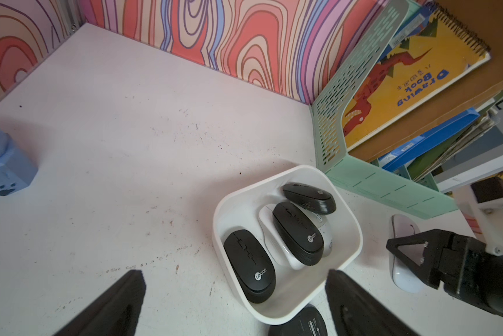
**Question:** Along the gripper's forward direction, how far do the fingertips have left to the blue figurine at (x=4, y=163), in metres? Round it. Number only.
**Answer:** 0.14

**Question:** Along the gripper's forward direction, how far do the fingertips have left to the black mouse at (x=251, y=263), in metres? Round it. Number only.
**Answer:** 0.13

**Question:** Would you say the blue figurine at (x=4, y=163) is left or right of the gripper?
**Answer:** left

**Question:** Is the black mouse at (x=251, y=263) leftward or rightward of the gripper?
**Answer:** right

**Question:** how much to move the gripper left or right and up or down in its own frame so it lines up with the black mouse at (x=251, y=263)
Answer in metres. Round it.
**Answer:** 0.03 to the right; 0.15 down

